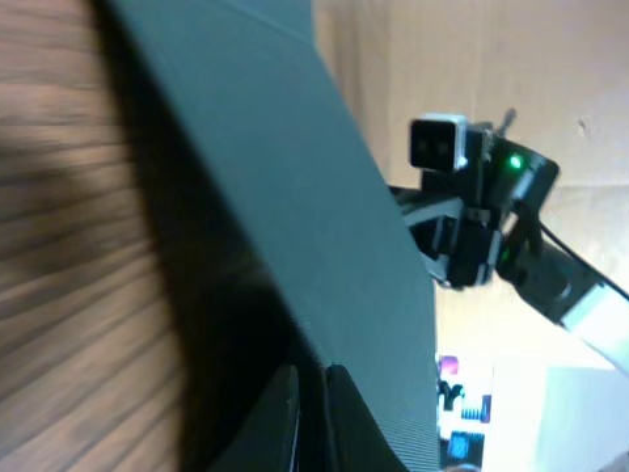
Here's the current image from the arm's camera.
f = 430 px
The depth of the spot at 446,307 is 99.1 cm.
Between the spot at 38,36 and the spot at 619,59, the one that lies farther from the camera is the spot at 619,59.
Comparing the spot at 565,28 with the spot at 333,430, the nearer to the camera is the spot at 333,430.
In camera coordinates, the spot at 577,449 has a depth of 307.8 cm.
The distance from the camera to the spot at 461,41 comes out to 81.8 cm.
